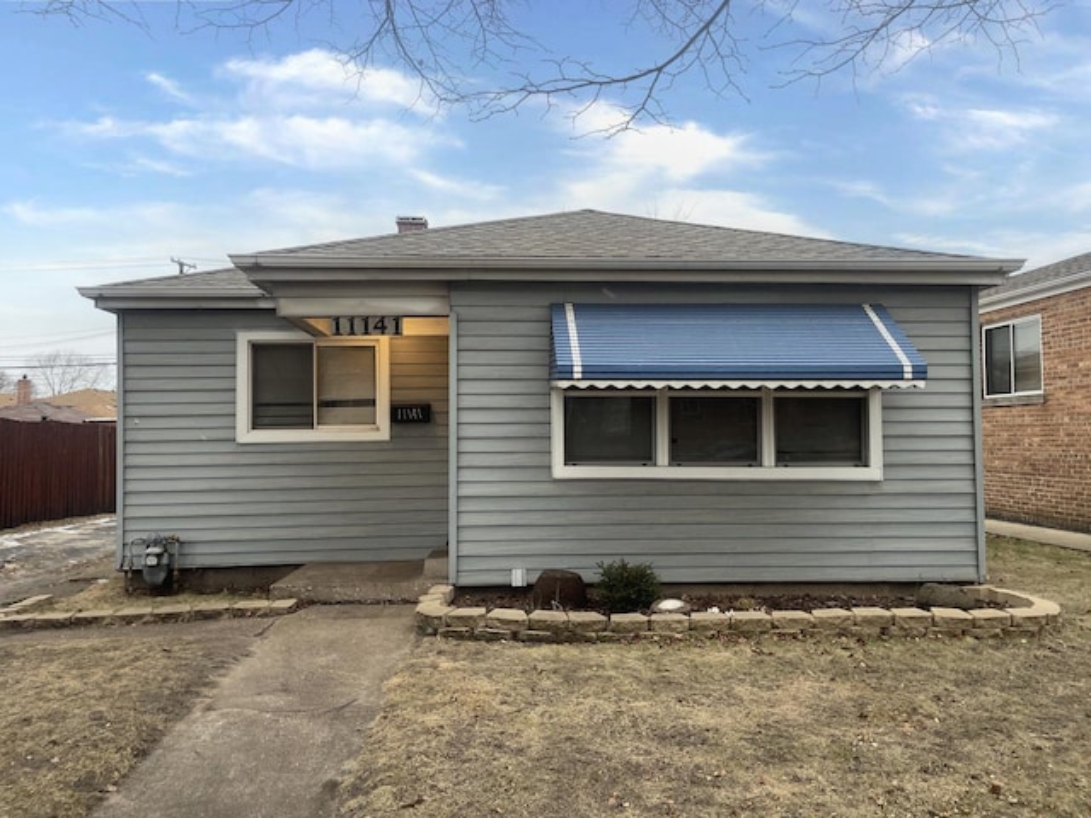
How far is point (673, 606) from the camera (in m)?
5.406
